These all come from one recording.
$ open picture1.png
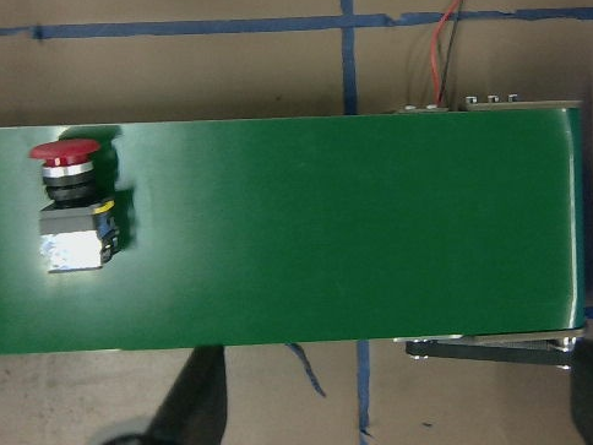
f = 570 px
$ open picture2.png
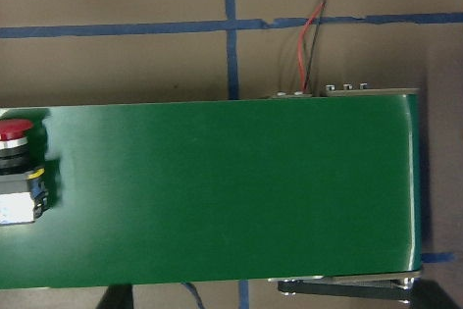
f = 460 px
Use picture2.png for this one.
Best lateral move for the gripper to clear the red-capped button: right.
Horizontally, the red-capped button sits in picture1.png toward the left.
